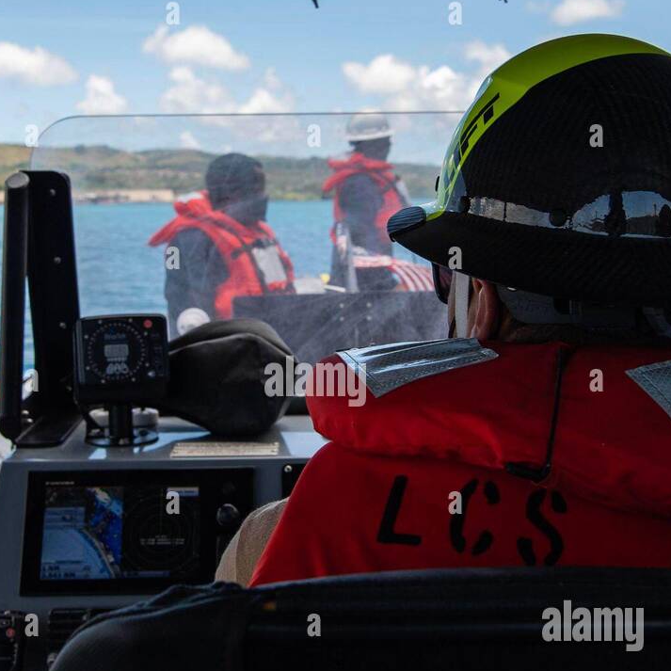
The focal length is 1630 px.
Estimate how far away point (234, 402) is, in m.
2.00
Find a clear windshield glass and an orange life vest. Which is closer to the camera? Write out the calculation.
Clear windshield glass: at (254, 219), depth ≈ 221.5 cm
Orange life vest: at (564, 485), depth ≈ 112.6 cm
Comparison: 112.6 < 221.5
Answer: orange life vest
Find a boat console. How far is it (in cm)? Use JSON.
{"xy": [84, 484], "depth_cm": 191.3}
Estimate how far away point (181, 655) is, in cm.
103.8
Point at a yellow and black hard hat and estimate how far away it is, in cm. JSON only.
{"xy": [600, 183], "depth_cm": 121.4}
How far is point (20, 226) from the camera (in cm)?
207.2
